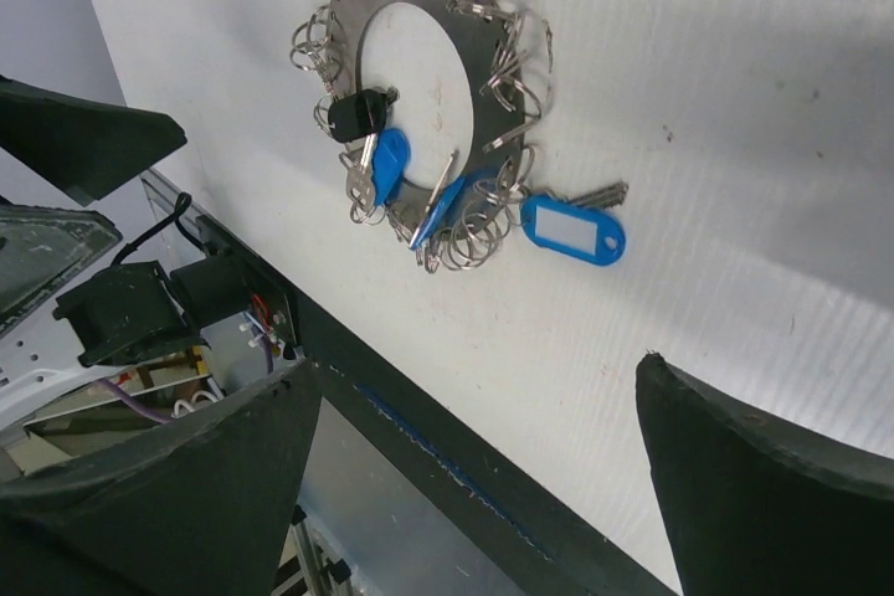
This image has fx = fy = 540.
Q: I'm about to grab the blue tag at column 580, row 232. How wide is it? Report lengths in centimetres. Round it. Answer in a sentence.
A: The estimated width of the blue tag at column 580, row 232 is 2 cm.
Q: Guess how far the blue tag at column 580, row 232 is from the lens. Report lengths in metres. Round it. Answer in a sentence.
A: The distance from the camera to the blue tag at column 580, row 232 is 0.21 m.
